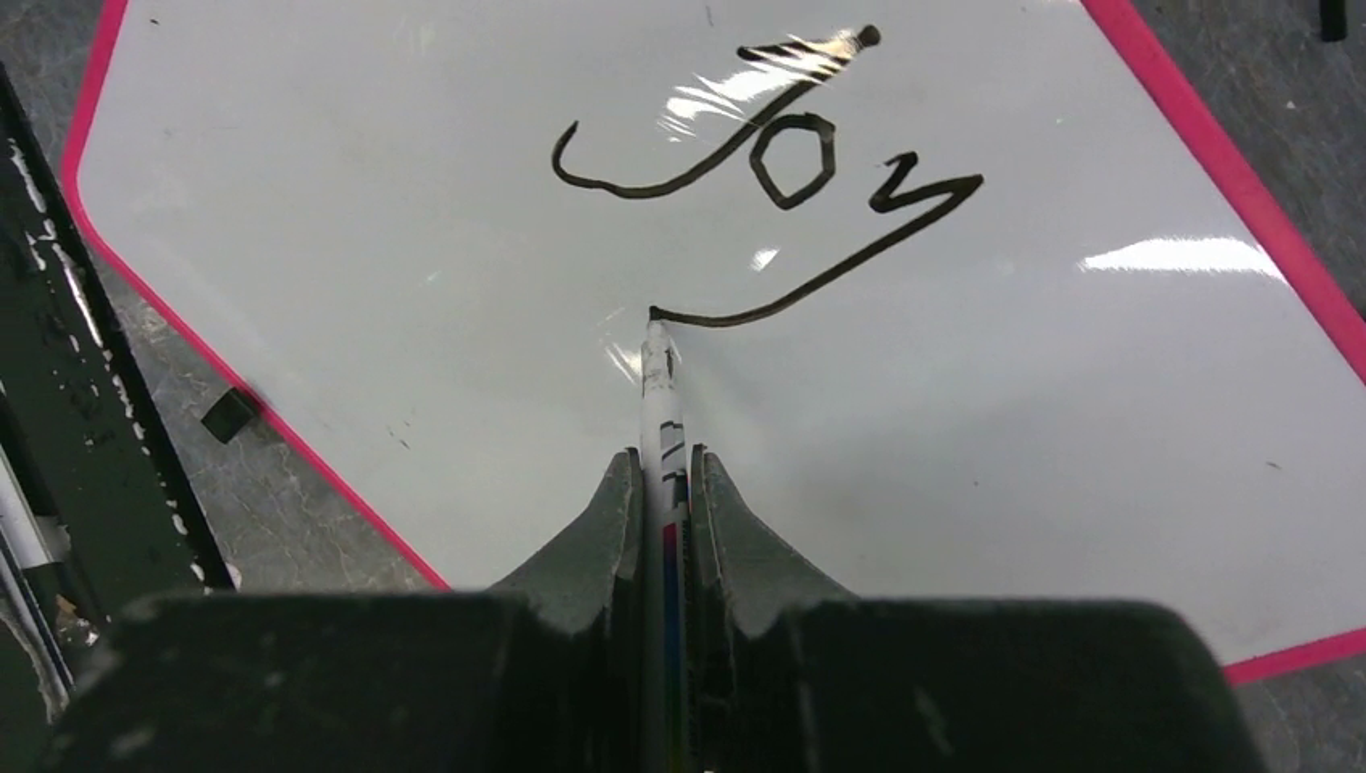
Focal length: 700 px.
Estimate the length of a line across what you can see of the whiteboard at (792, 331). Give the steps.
Real size ≈ 33.8 cm
Opposite edges: (187, 331), (1331, 331)
Size in the image = 1331 - 187 = 1144 px
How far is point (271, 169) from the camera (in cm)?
21.1
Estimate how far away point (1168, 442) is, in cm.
16.2
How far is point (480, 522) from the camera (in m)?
0.251
